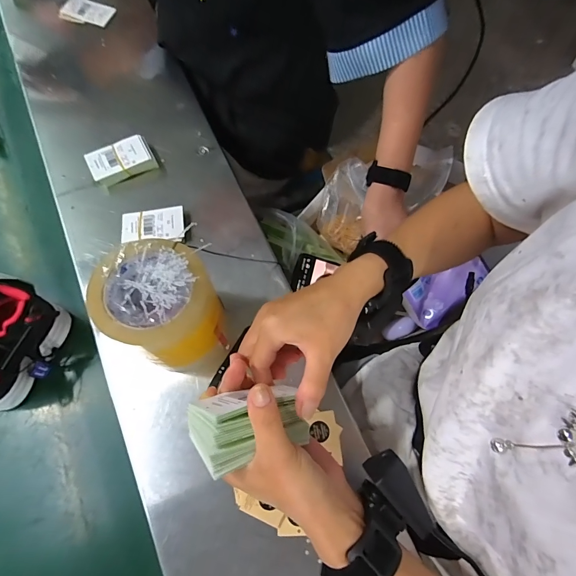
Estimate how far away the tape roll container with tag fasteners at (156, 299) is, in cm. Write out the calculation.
Opposite edges: (85, 306), (222, 306)
True span ≈ 14.2 cm
Span in the image = 222 - 85 = 137 px
Focal length ≈ 340 px
Depth = focal length · true span / span in the image = 340 · 14.2 / 137 = 35.2 cm
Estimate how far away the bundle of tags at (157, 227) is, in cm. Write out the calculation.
Opposite edges: (121, 227), (185, 223)
True span ≈ 8.5 cm
Span in the image = √((185 - 121)² + (227 - 223)²) = 64 px
Depth = focal length · true span / span in the image = 340 · 8.5 / 64 = 45.2 cm
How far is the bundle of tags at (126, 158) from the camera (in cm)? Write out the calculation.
Opposite edges: (90, 172), (151, 150)
True span ≈ 9.2 cm
Span in the image = √((151 - 90)² + (172 - 150)²) = 65 px
Depth = focal length · true span / span in the image = 340 · 9.2 / 65 = 48.1 cm
